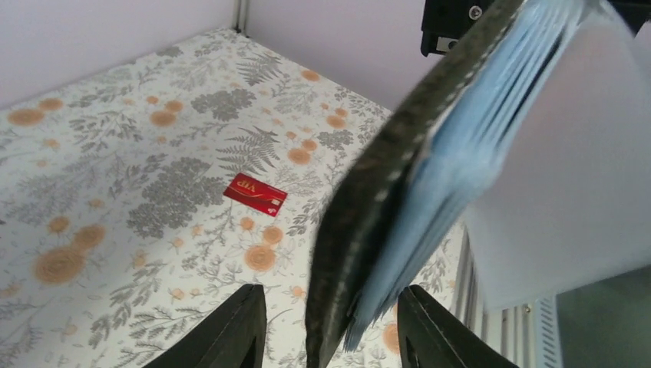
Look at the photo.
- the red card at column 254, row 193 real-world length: 8cm
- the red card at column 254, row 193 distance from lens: 51cm
